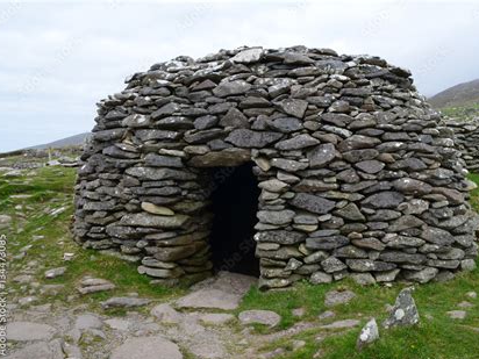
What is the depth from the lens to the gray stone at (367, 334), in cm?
510.5
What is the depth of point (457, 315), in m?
6.359
